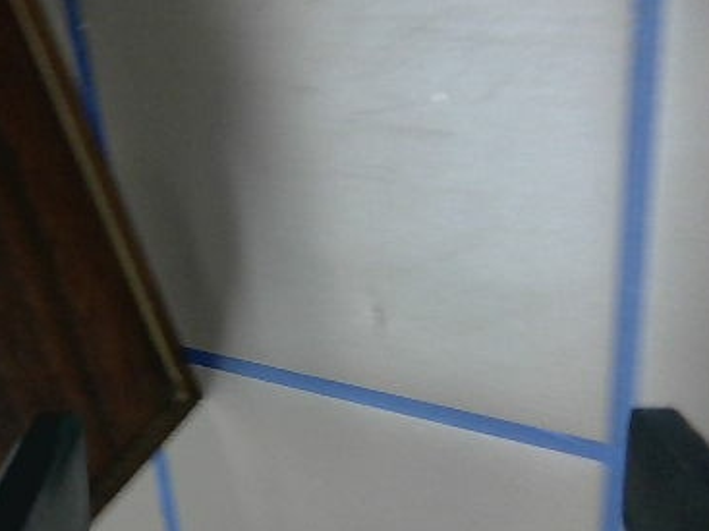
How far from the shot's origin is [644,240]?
0.33 meters

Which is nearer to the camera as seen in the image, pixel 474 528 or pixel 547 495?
pixel 547 495

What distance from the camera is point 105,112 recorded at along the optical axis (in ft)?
1.31

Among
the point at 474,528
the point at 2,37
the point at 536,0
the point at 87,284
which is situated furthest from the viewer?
the point at 474,528

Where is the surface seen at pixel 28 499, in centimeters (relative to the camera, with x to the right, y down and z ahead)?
(-4.3, 3.1, 11.8)

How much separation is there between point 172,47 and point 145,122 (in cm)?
4.1

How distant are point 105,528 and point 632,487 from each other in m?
0.46

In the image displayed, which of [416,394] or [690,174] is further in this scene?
[416,394]

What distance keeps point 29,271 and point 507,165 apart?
7.65 inches

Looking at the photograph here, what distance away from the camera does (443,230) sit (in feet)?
1.19

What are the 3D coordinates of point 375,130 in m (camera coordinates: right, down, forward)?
(0.008, -0.053, 0.352)

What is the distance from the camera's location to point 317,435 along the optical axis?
0.44 meters

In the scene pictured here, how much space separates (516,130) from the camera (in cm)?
32.9

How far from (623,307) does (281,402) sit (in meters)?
0.17

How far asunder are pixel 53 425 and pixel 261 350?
288 millimetres

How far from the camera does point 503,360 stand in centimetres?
38.0

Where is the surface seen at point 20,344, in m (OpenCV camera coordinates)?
(-0.133, 0.032, 0.355)

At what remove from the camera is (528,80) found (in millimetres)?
319

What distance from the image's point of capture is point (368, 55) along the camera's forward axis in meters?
0.34

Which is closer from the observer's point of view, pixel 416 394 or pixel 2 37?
pixel 2 37

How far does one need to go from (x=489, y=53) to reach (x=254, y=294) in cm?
16.1

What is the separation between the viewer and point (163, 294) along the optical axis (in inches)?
17.24

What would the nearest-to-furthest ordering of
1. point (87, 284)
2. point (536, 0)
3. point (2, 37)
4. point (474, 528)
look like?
point (536, 0) → point (2, 37) → point (87, 284) → point (474, 528)
